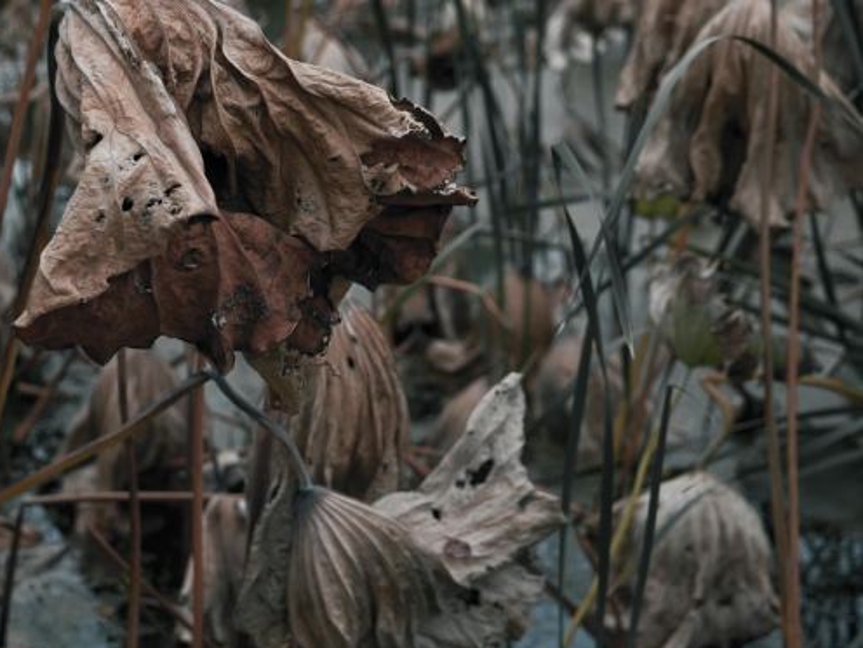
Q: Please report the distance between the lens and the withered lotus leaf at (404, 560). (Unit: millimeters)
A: Somewhere near 2134 millimeters.
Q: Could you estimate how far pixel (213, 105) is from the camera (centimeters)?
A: 186.3 centimeters.
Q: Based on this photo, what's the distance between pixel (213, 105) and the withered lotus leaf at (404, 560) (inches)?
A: Close to 18.2 inches.
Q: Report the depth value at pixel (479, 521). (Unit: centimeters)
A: Roughly 218.1 centimeters from the viewpoint.
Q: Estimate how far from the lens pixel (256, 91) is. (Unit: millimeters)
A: Estimated at 1862 millimeters.
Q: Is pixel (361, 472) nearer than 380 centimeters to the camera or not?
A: Yes.
